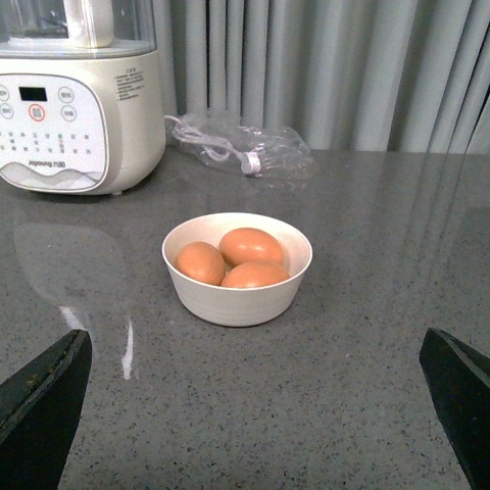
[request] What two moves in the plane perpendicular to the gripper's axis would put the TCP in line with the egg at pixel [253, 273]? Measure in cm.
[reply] 1.9 to the right; 9.4 down
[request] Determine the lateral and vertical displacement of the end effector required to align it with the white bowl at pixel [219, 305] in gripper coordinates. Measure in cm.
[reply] 0.5 to the left; 11.0 down
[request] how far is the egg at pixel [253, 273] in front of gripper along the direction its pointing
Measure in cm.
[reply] 17.4
